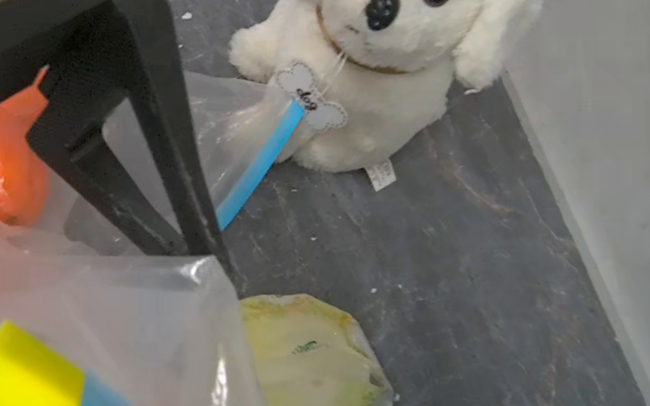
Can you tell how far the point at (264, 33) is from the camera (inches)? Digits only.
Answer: 17.0
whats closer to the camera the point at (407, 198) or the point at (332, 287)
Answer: point at (332, 287)
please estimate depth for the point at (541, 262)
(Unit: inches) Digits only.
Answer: 21.0
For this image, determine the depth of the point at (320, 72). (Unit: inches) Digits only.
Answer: 14.6
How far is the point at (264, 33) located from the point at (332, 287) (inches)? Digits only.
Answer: 7.6
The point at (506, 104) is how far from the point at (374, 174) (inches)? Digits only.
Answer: 7.4
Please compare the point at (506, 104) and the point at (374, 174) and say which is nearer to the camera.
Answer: point at (374, 174)
